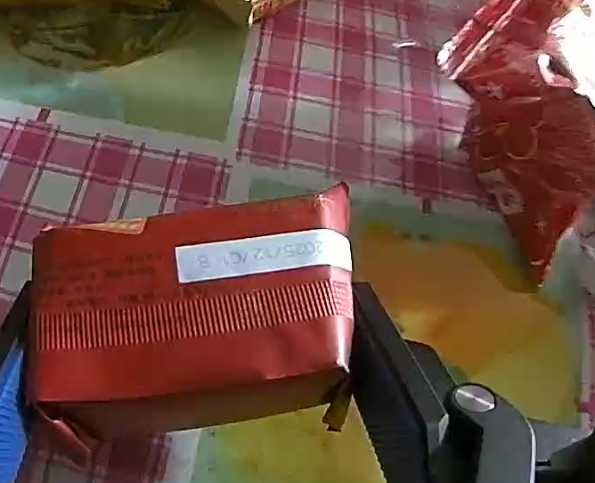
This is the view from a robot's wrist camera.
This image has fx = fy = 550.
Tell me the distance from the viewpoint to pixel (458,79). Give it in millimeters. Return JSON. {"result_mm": 132}
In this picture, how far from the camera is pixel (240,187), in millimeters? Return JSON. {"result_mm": 159}
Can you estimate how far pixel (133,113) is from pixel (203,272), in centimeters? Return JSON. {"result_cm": 8.0}
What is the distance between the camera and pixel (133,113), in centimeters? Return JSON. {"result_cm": 16.2}
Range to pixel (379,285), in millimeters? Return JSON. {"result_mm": 154}
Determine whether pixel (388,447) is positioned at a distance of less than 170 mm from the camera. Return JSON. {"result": true}
